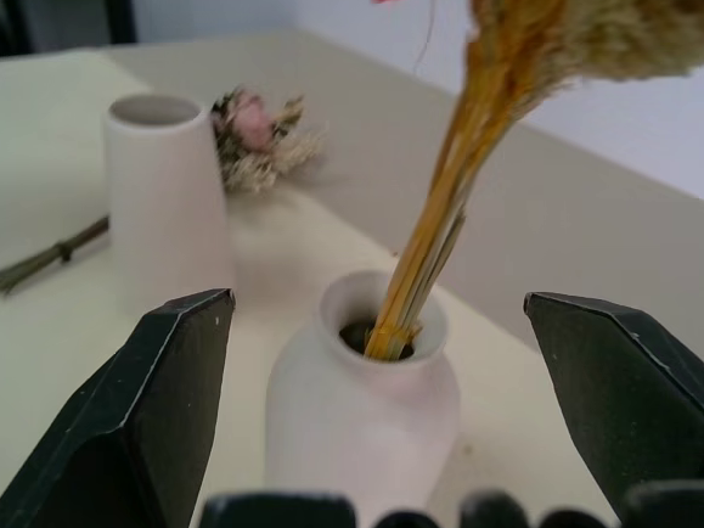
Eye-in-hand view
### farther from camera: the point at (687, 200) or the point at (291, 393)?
The point at (687, 200).

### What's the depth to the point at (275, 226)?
43.9 cm.

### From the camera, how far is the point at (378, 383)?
16.3 cm.

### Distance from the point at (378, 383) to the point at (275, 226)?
29.7 cm.

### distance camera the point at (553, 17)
8.3 cm.

